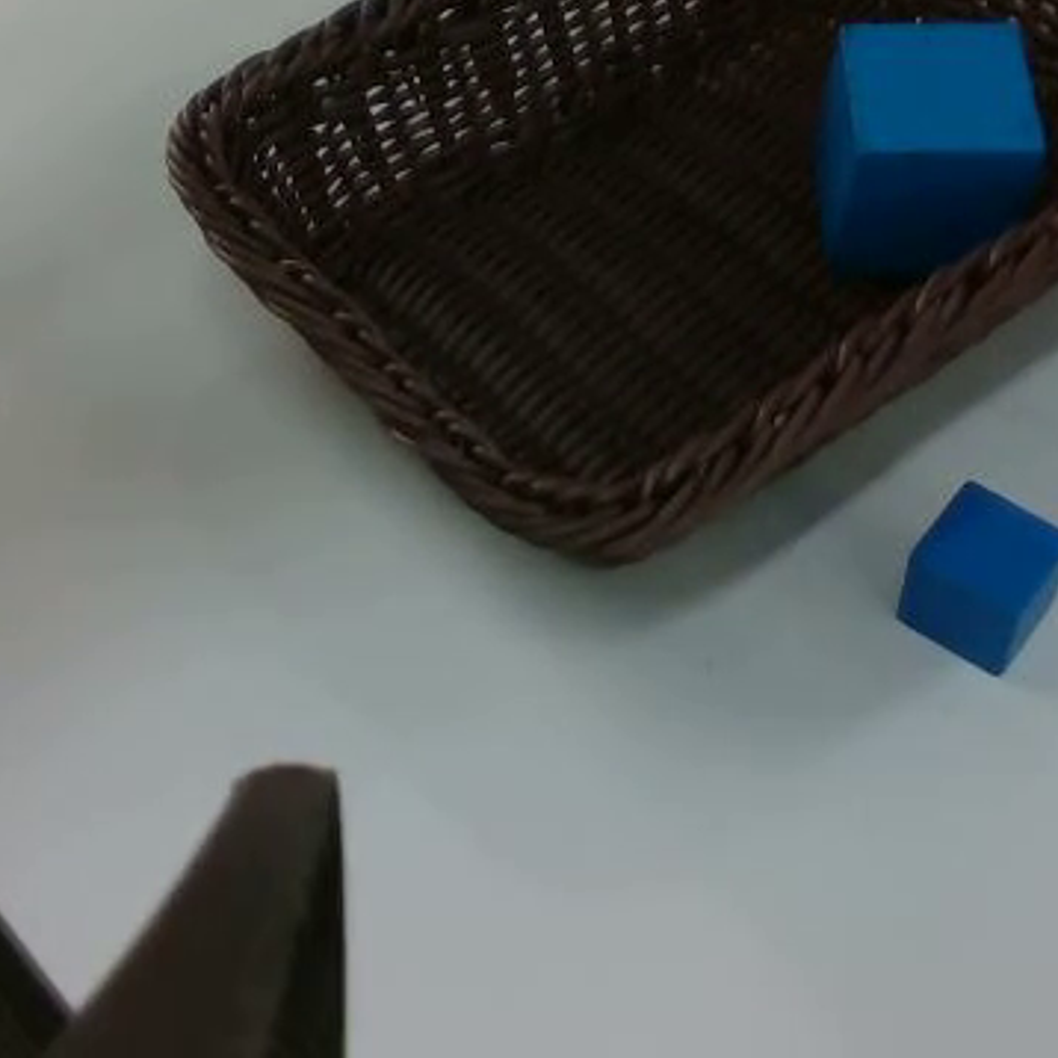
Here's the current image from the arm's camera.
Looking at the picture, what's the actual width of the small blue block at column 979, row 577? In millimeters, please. approximately 35 millimeters
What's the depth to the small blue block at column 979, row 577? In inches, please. approximately 17.1 inches
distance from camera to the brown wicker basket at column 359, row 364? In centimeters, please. approximately 43.8 centimeters
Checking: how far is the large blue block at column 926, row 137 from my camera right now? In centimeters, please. approximately 48.5 centimeters
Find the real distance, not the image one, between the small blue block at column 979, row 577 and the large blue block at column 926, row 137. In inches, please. approximately 4.9 inches
